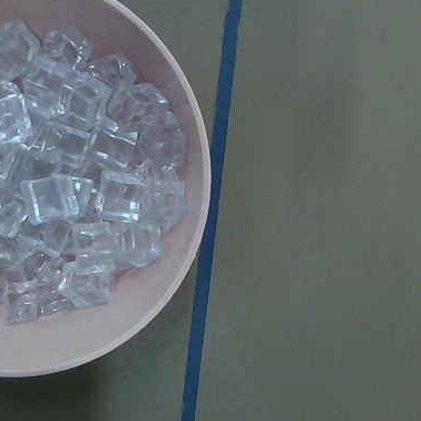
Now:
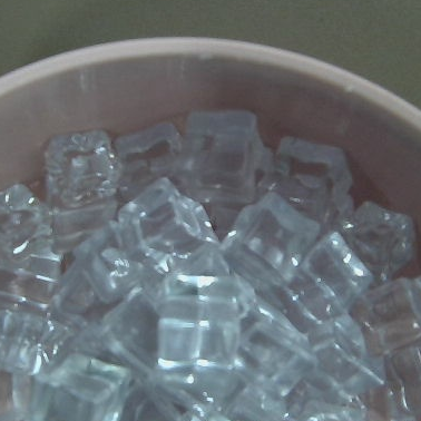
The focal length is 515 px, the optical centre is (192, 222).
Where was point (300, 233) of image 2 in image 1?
[61, 75]
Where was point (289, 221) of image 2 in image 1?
[53, 70]
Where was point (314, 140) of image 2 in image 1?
[57, 26]
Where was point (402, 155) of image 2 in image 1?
[78, 6]
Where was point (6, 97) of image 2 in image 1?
out of view
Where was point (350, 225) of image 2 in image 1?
[93, 68]
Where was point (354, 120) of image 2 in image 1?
out of view
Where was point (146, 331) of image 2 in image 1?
out of view
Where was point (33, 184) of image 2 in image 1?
out of view
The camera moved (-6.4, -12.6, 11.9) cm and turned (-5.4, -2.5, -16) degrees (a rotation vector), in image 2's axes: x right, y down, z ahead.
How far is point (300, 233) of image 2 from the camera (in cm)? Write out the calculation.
Same point in image 1: (61, 75)
Lens distortion: small
Corrected for the turn = (61, 75) rotated by (5.4, 2.5, 16) degrees = (134, -6)
Parallax in y = -6 - 233 = -239 px
Pixels from centre = -6 - 222 = -228 px
Depth = (focal length · move down - pixels from centre · move ahead) / parallax = (515 · (-12.6) - (-228) · 11.9) / (-239) = (-6489 - (-2713.2)) / (-239) = -3775.8 / (-239) = 15.8 cm
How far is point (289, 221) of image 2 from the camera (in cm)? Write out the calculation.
Same point in image 1: (53, 70)
Lens distortion: small
Corrected for the turn = (53, 70) rotated by (5.4, 2.5, 16) degrees = (127, -13)
Parallax in y = -13 - 221 = -234 px
Pixels from centre = -13 - 222 = -235 px
Depth = (focal length · move down - pixels from centre · move ahead) / parallax = (515 · (-12.6) - (-235) · 11.9) / (-234) = (-6489 - (-2796.5)) / (-234) = -3692.5 / (-234) = 15.8 cm
